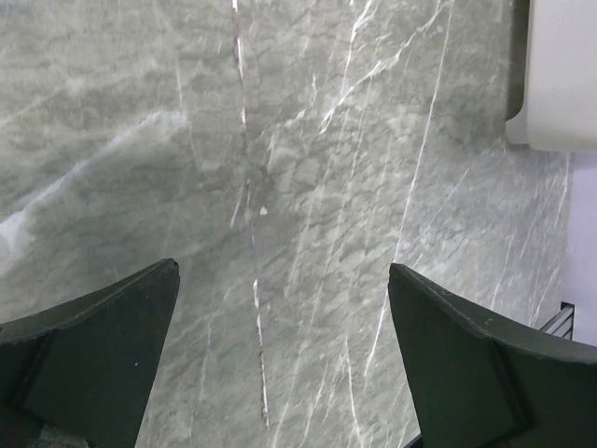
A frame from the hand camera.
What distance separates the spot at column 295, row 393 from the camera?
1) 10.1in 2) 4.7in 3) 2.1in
1
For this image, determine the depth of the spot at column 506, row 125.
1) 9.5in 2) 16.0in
2
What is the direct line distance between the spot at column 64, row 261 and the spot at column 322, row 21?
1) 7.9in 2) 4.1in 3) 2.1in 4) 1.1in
1
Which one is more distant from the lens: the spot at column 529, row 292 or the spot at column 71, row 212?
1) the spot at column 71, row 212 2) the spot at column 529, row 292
2
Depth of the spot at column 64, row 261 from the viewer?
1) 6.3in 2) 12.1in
1
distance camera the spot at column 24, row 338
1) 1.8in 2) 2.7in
2
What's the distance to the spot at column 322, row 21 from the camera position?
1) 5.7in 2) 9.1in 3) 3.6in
2
